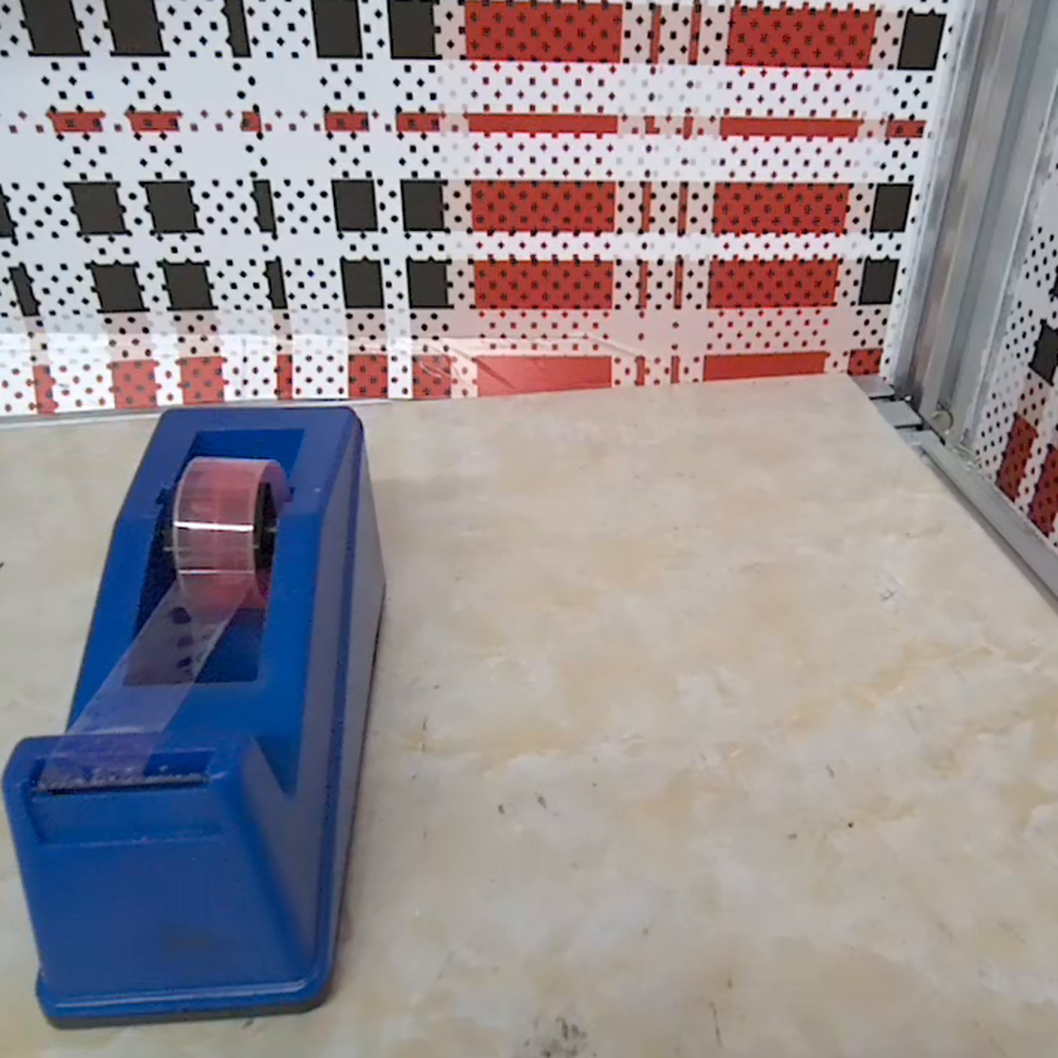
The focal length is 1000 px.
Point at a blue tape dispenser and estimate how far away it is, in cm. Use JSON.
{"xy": [181, 812], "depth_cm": 19.6}
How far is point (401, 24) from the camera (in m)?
0.42
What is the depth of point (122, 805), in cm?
19.3
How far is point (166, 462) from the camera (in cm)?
28.0
